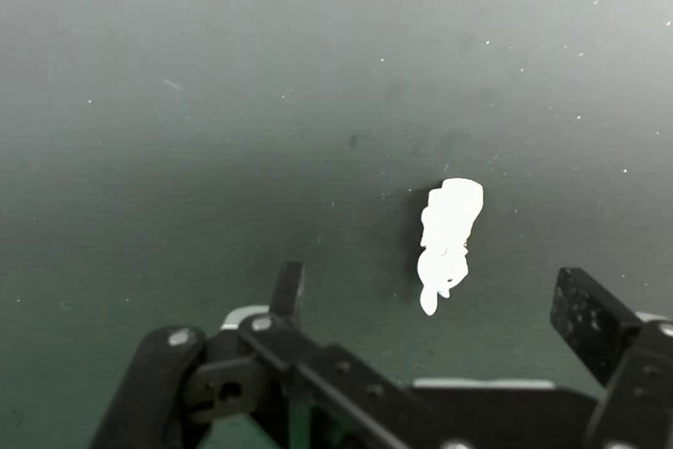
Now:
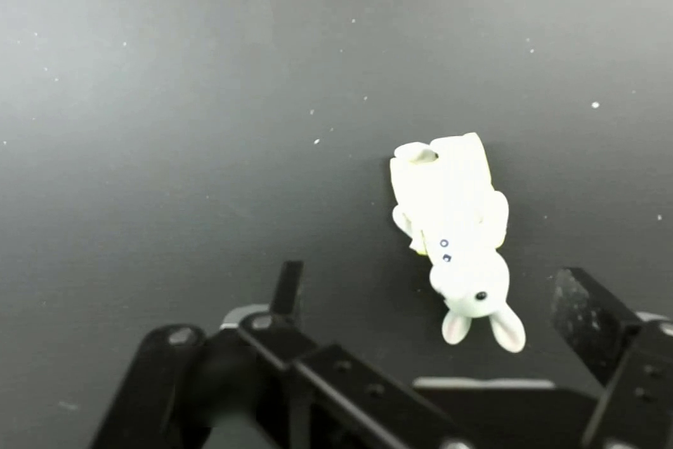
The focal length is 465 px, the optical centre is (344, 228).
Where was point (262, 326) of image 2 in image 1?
on the gripper
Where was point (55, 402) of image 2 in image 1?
[161, 79]
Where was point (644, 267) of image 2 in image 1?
[647, 62]
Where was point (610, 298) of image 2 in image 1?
on the gripper
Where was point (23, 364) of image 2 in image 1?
[140, 36]
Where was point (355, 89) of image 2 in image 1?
out of view
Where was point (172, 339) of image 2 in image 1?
on the gripper
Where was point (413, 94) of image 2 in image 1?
out of view
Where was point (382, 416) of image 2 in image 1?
on the gripper
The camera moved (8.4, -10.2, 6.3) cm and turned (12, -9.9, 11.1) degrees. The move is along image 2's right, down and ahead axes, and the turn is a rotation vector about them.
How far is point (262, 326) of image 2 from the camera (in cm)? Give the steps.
Same point in image 1: it moves with the camera, so can't triangulate
Depth ≈ 11.3 cm
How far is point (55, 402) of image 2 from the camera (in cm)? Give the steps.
Same point in image 1: (161, 79)
Lens distortion: small
With the camera's turn undone = (161, 79) rotated by (-12, 9.9, -11.1) degrees = (239, 212)
Parallax in y = 212 − 402 = -190 px
Pixels from centre = 212 − 228 = -16 px
Depth = (focal length × move down − pixels from centre × move ahead) / parallax = (465 × (-10.2) − (-16) × 6.3) / (-190) = (-4743 − (-100.8)) / (-190) = -4642.2 / (-190) = 24.4 cm
